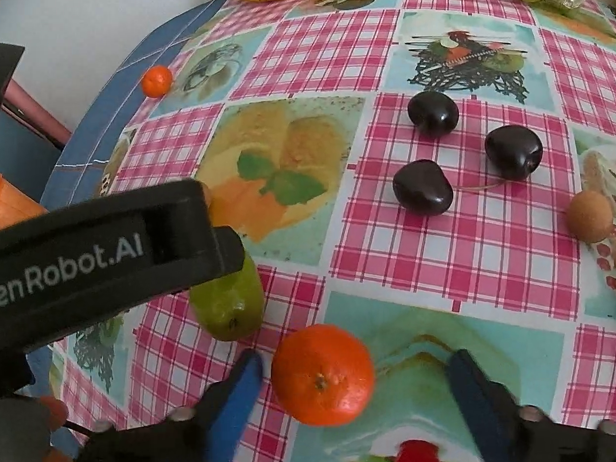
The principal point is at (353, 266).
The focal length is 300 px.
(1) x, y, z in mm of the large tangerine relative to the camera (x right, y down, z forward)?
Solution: -11, 34, 100
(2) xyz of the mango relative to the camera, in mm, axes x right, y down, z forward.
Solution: -52, 11, 117
